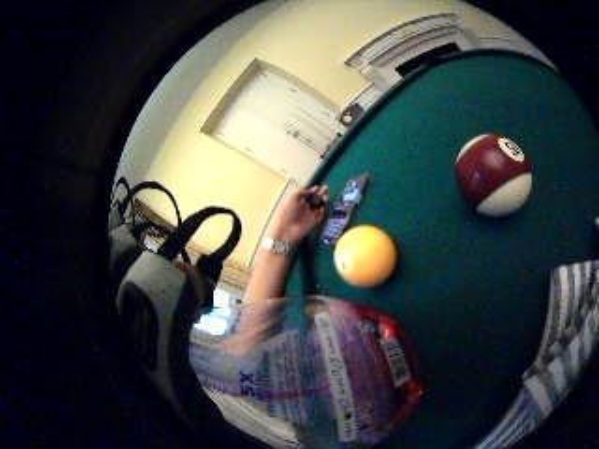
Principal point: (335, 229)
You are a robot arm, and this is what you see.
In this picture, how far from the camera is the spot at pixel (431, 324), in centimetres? 7 cm
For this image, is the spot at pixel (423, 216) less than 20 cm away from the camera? Yes
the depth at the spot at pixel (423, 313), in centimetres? 8 cm
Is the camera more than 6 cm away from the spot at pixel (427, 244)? Yes
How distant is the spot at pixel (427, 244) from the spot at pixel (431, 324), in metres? 0.06 m
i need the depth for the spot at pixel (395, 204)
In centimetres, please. 16 cm
